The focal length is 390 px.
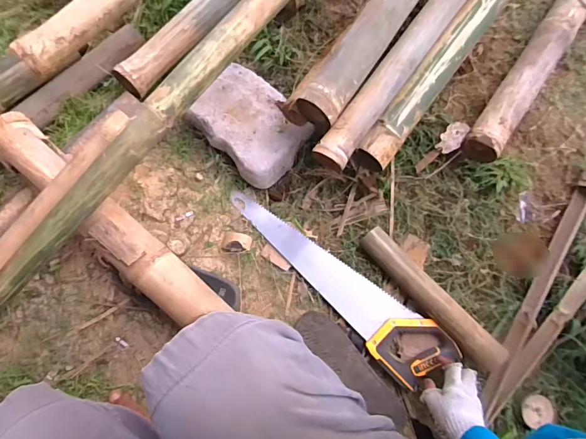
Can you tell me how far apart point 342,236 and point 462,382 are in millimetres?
367

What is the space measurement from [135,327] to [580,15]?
46.15 inches

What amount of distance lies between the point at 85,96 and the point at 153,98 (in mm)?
324

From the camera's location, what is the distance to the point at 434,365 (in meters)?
0.767

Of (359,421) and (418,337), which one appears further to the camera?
(418,337)

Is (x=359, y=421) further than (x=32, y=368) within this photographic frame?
No

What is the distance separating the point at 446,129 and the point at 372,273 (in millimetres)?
359

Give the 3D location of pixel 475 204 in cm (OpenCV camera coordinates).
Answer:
(39.3, -3.3, 85.2)

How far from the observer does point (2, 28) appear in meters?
0.974

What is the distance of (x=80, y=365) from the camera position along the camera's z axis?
0.800 metres

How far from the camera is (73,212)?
25.37 inches

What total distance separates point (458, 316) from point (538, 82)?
1.661 ft

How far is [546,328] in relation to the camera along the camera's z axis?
30.57 inches

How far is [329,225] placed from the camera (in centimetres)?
89.4

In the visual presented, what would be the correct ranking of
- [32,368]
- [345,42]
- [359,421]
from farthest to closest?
[32,368], [345,42], [359,421]

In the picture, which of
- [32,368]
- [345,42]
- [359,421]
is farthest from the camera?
[32,368]

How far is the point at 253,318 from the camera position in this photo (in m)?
0.334

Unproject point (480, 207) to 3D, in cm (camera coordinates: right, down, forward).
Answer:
(40.5, -2.6, 85.0)

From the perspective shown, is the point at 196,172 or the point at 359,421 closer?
the point at 359,421

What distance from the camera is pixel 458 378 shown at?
715mm

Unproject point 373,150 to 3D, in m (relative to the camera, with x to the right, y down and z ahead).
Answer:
(0.153, -0.130, 0.749)

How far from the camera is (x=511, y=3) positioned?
960 mm

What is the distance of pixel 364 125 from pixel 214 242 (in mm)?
403
